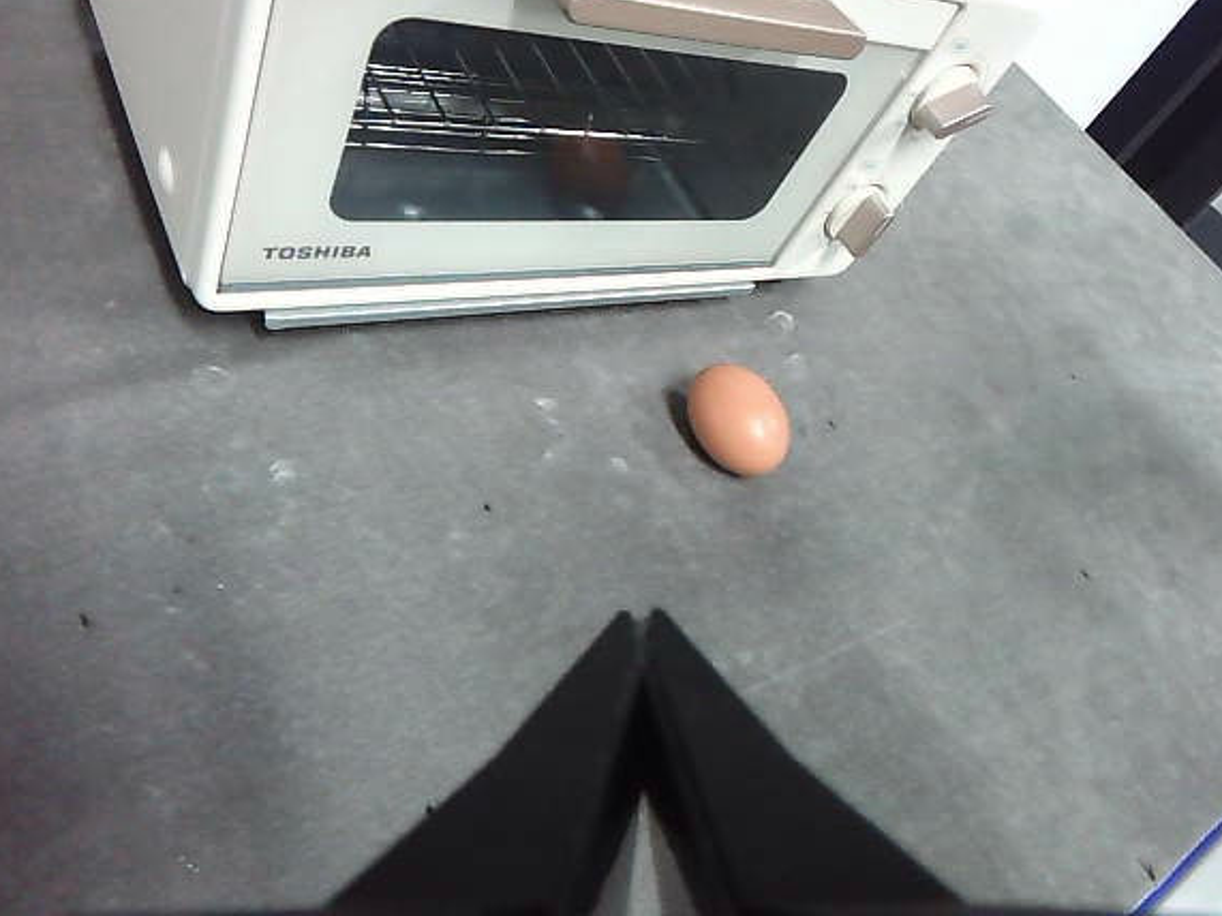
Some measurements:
[request] Does the width of the egg exceed 20 millimetres? Answer yes or no.
[reply] yes
